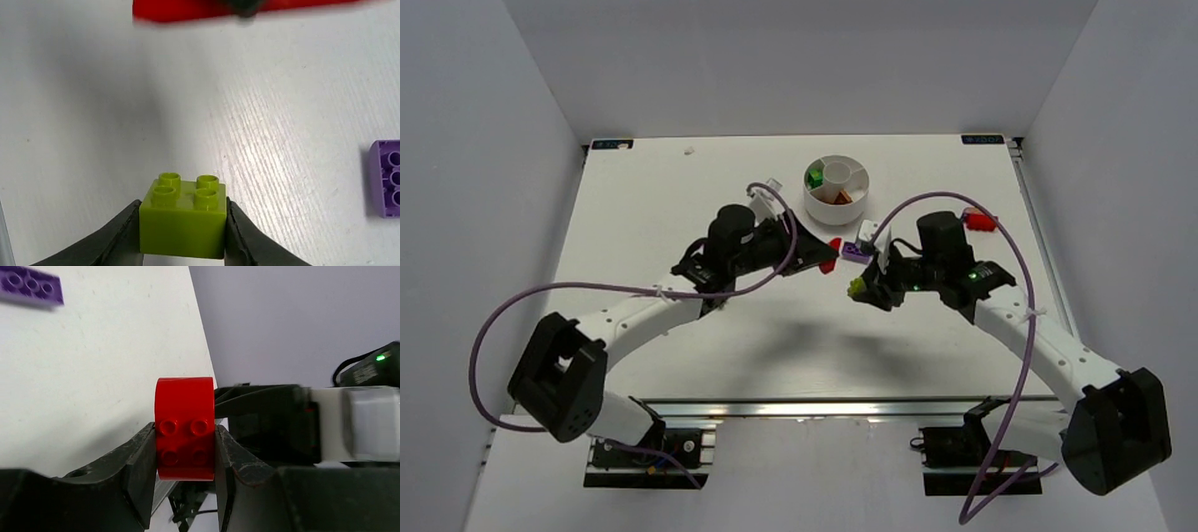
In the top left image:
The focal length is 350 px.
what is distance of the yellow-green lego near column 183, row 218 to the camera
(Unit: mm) 123 millimeters.
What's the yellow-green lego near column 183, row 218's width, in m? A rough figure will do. 0.03 meters.
